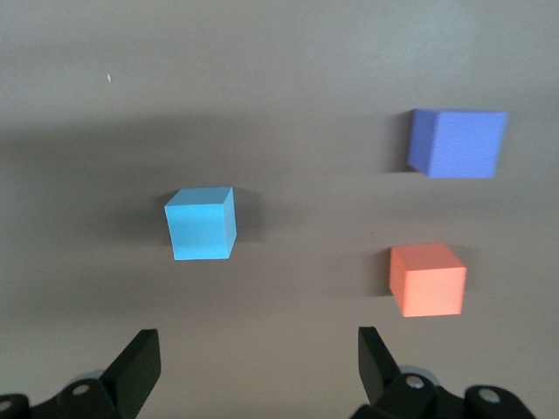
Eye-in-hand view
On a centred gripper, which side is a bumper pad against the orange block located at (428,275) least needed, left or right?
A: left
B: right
A
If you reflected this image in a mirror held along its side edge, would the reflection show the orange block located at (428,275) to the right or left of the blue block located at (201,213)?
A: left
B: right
A
